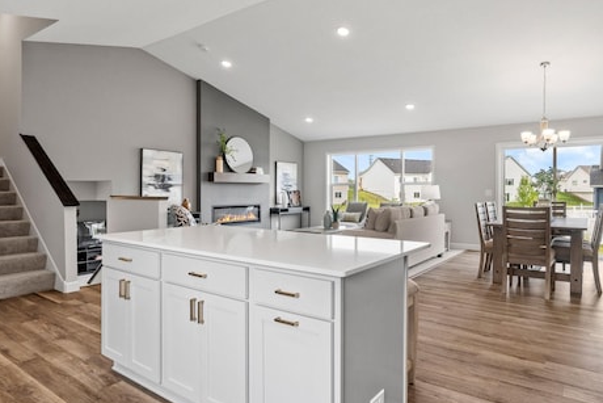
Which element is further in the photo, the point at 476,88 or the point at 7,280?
the point at 476,88

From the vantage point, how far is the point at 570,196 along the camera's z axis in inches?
267

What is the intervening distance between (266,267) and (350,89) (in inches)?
224

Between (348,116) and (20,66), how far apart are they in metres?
5.24

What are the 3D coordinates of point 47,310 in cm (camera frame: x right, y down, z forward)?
(-237, 102, 407)

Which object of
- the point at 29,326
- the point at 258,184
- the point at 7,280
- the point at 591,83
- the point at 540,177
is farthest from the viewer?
the point at 258,184

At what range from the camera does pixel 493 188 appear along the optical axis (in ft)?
24.7

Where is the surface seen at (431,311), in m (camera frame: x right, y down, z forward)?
(1.23, 1.03, 3.78)

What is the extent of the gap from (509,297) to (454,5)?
317 cm

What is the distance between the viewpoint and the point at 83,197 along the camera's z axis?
250 inches

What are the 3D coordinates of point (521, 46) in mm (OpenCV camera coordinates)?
(2655, -1867, 4717)

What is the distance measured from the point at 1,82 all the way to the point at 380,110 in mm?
5861

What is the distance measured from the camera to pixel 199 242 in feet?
7.50

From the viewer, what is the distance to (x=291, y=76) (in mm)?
6812

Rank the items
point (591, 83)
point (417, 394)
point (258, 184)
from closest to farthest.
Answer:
point (417, 394) < point (591, 83) < point (258, 184)

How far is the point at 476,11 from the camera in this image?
4.24m

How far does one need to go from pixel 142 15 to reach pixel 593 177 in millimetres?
7156

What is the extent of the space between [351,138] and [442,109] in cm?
282

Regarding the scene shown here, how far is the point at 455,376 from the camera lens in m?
2.47

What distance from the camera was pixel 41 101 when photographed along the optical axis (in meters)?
5.69

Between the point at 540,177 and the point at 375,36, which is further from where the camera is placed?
the point at 540,177

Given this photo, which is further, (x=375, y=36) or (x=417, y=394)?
(x=375, y=36)

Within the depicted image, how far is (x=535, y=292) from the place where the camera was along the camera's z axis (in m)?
4.48
